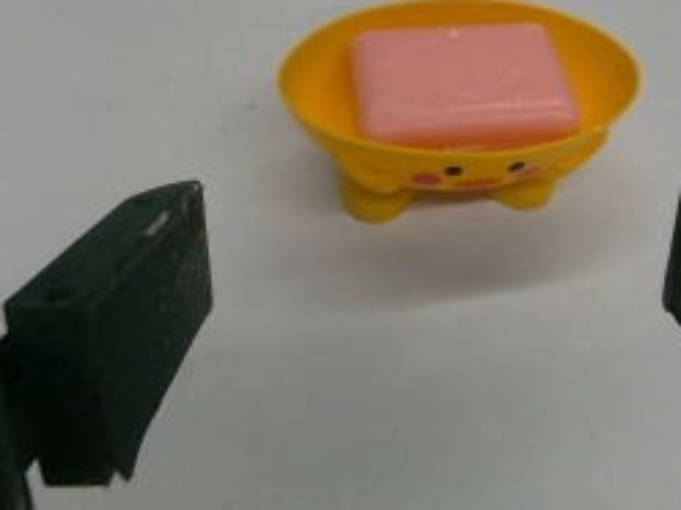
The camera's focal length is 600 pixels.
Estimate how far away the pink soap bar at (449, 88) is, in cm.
21.0
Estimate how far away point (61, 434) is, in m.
0.065
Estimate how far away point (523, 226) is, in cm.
23.9
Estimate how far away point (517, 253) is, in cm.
23.2
